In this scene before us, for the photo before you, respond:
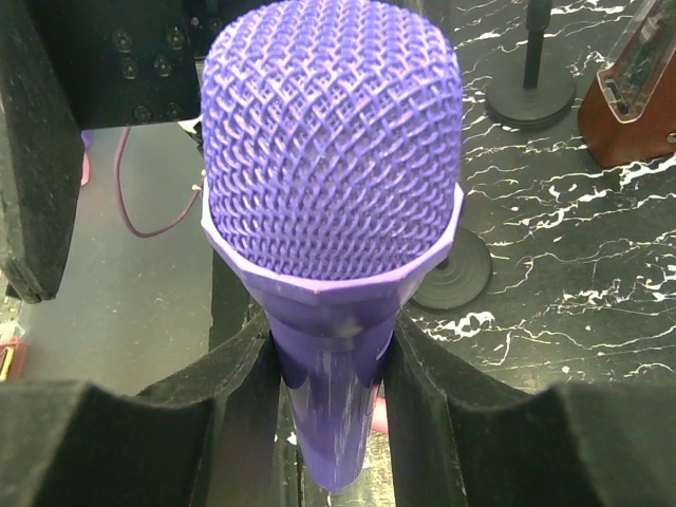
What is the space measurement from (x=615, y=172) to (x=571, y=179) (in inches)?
1.79

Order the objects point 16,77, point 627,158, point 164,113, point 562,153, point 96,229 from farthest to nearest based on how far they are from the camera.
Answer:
point 96,229, point 562,153, point 627,158, point 164,113, point 16,77

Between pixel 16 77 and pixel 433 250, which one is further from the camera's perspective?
pixel 16 77

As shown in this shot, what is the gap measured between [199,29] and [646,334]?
1.504 ft

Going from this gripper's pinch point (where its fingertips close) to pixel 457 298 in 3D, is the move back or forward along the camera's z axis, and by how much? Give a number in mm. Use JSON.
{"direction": "forward", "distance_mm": 318}

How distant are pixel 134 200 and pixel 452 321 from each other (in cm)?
57.4

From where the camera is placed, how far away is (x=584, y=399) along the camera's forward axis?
0.04 m

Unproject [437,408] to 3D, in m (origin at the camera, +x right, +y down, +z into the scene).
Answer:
(0.017, 0.025, 0.070)

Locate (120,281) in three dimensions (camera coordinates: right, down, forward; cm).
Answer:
(-34.4, 3.7, 65.0)

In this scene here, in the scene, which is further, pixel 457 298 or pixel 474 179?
pixel 474 179

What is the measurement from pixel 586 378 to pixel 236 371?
41.9cm

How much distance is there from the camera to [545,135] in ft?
1.70

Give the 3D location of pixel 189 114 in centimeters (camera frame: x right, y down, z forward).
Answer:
(-5.1, -4.9, 14.1)

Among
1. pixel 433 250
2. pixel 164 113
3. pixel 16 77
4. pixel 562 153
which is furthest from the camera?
pixel 562 153

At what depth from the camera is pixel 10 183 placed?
7.6 centimetres

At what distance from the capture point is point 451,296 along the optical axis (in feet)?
1.54

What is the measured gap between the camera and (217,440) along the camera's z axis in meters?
0.06

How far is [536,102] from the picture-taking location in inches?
20.56

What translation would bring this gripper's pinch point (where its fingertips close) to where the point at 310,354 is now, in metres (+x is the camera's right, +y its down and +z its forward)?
(-0.005, 0.001, -0.061)

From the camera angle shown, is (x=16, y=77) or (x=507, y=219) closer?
(x=16, y=77)

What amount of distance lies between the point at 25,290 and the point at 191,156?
0.69m

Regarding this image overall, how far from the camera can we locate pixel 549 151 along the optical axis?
507mm

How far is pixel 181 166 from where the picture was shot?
716 mm

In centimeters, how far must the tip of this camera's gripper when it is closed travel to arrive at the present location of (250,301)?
42.5

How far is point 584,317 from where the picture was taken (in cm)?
42.0

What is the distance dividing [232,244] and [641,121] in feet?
1.65

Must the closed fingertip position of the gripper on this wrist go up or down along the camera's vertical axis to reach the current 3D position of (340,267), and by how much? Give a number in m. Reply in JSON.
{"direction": "up", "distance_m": 0.018}
